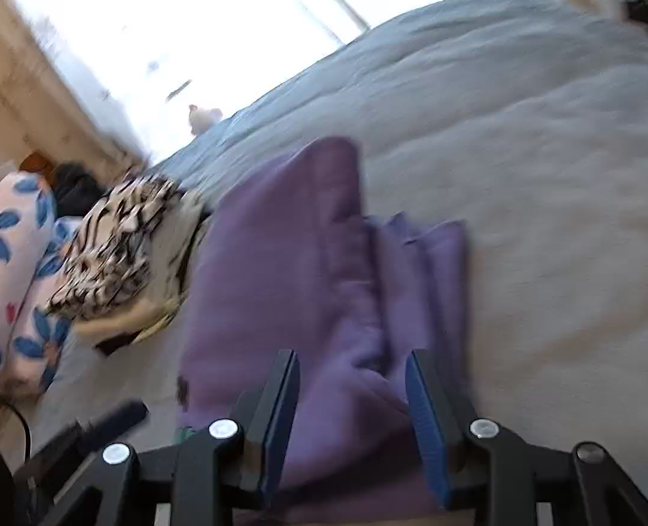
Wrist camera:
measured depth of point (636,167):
25 cm.
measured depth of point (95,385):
59 cm.
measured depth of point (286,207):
32 cm.
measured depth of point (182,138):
149 cm.
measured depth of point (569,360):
21 cm.
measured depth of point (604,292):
22 cm.
